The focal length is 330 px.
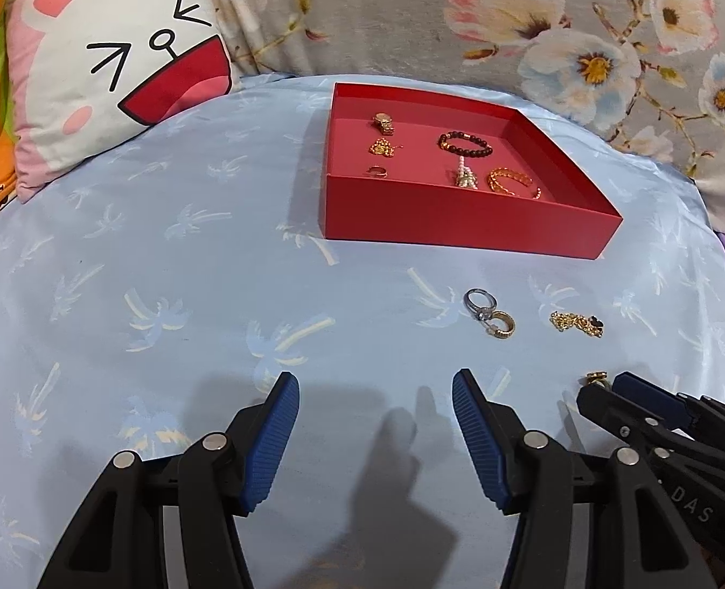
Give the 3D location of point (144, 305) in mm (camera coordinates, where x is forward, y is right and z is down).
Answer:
(164, -128, 7)

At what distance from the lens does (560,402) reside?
0.496 ft

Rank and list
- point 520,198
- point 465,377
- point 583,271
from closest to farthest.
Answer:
point 465,377 → point 520,198 → point 583,271

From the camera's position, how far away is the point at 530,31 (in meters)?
0.331

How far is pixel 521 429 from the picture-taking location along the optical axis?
79 mm

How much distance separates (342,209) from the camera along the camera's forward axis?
0.201m

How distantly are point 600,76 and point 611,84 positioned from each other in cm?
2.6

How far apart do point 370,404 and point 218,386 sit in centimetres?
7.2

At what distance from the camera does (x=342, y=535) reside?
105 millimetres

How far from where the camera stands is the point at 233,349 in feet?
0.511

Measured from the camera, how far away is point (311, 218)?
23.3 cm

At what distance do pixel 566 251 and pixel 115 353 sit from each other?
0.323 meters

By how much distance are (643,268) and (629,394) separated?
0.605 feet

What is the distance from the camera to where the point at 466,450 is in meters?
0.133

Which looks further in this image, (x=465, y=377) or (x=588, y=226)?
(x=588, y=226)

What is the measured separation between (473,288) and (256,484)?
17.2 cm

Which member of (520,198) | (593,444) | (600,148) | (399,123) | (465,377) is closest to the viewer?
(465,377)

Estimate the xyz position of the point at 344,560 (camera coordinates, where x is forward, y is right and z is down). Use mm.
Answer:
(97, -8, 102)

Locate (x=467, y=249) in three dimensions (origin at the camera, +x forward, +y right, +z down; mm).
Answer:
(229, 75, -33)

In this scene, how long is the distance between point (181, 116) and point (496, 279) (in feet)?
1.368

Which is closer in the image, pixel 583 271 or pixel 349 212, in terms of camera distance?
pixel 349 212

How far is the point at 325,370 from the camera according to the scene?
15.5 centimetres
